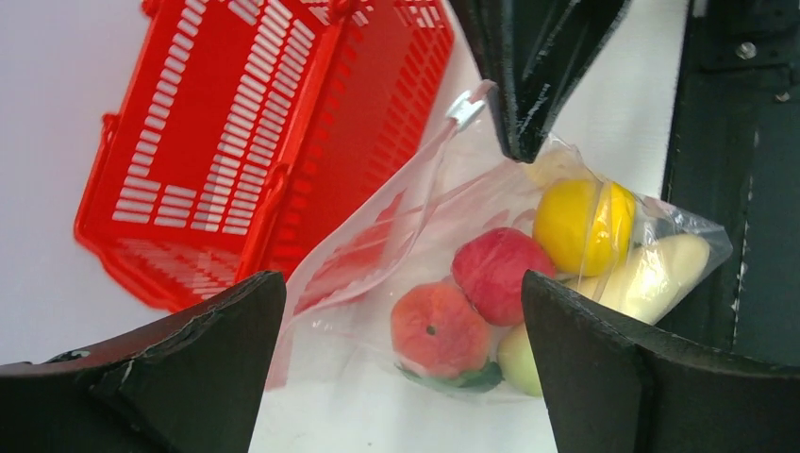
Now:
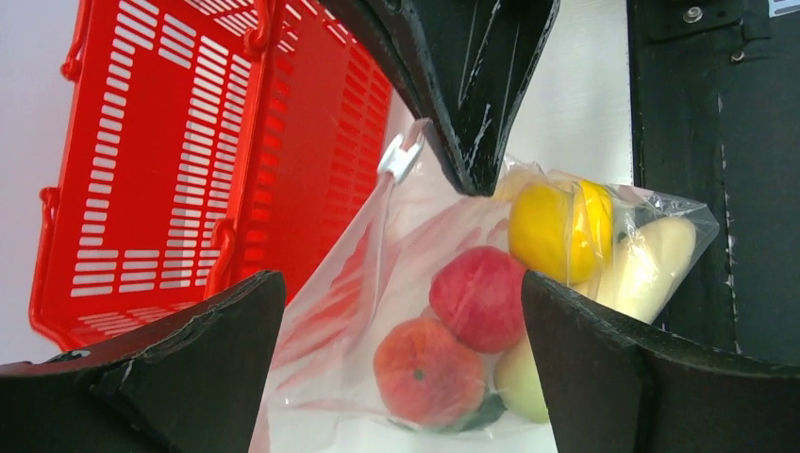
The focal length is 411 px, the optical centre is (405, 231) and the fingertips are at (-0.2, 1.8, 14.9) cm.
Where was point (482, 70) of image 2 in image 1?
[550, 52]
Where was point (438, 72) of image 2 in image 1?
[514, 45]
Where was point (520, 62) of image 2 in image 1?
[581, 54]
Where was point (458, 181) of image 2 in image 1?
[506, 144]
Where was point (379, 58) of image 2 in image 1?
[464, 24]
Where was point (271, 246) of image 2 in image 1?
[313, 197]
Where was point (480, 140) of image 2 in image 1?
[534, 112]
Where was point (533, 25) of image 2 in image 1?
[599, 25]
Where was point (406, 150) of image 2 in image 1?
[472, 103]
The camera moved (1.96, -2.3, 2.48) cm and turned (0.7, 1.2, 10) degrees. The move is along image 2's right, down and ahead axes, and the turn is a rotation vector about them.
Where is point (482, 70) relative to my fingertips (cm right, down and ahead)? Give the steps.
Match in image 1: (550, 52)
Lens distortion: small
Without the rotation = (550, 52) rotated by (-0.7, -1.2, -10) degrees = (507, 38)
Shift in y = 38 - 70 = -32 px
Pixels from centre = 38 - 231 = -193 px
Depth = (focal length * move down - pixels from centre * move ahead) / shift = (411 * (-2.3) - (-193) * 2.48) / (-32) = (-945.3 - (-478.64)) / (-32) = -466.66 / (-32) = 14.6 cm
Right of the camera = (x - centre x) * depth / focal length = (482 - 405) * 14.6 / 411 = 2.7 cm
Down from the camera = (y - centre y) * depth / focal length = (70 - 231) * 14.6 / 411 = -5.7 cm
From the fingertips = (right, down, depth) - fingertips = (2.7, -5.7, 14.6) - (-0.2, 1.8, 14.9) = (2.9, -7.5, -0.3) cm
Would the fingertips close on that exact spot? no
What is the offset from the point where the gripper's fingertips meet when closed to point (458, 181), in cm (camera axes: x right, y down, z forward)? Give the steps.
Match in image 1: (506, 144)
Lens distortion: small
Without the rotation = (506, 144) rotated by (-0.7, -1.2, -10) degrees = (481, 134)
Shift in y = 134 - 181 = -47 px
Pixels from centre = 134 - 231 = -97 px
Depth = (focal length * move down - pixels from centre * move ahead) / shift = (411 * (-2.3) - (-97) * 2.48) / (-47) = (-945.3 - (-240.56)) / (-47) = -704.74 / (-47) = 15.0 cm
Right of the camera = (x - centre x) * depth / focal length = (458 - 405) * 15.0 / 411 = 1.9 cm
Down from the camera = (y - centre y) * depth / focal length = (181 - 231) * 15.0 / 411 = -1.8 cm
From the fingertips = (right, down, depth) - fingertips = (1.9, -1.8, 15.0) - (-0.2, 1.8, 14.9) = (2.1, -3.6, 0.1) cm
Would the fingertips close on that exact spot? no
